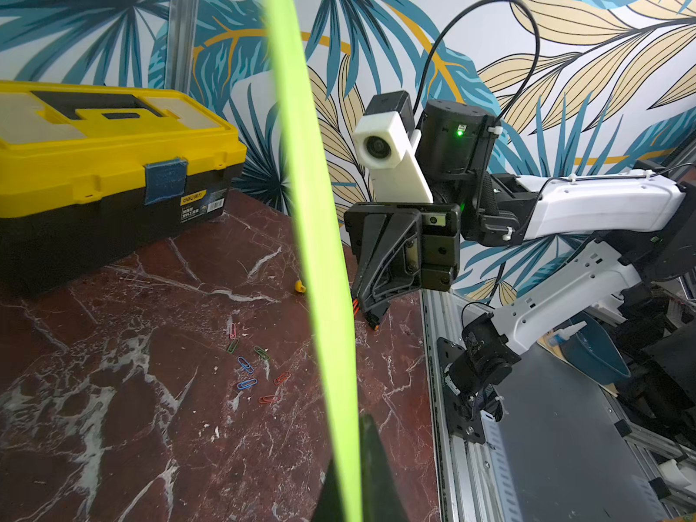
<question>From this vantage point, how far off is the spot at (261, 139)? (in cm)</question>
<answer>Somewhere near 71.1 cm.</answer>
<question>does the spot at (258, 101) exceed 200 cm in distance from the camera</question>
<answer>No.</answer>
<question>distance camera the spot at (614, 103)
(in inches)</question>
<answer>About 22.1 in from the camera.</answer>
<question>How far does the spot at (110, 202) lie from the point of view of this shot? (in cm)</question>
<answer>Somewhere near 37.2 cm.</answer>
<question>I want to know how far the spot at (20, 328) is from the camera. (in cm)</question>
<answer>Roughly 34.5 cm.</answer>
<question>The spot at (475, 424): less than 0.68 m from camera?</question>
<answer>Yes.</answer>
